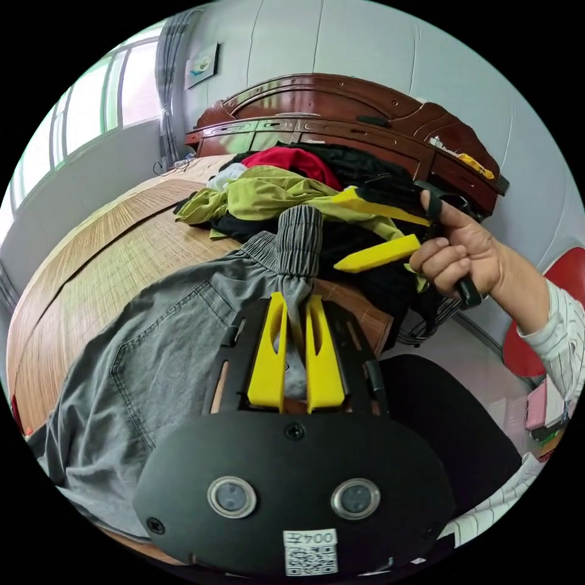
Is pixel (205,291) more remote from the camera than pixel (208,155)? (Y/N)
N
Pixel (167,361) — depth?
199 millimetres
Find the distance between pixel (205,328) and the camera.
234 millimetres
Could you estimate how far pixel (161,220) is from the camera?
479 millimetres
Need depth of pixel (346,245) from the camera.
313 millimetres
Please tell me the depth of pixel (244,300) as seen from the camera.
261 millimetres
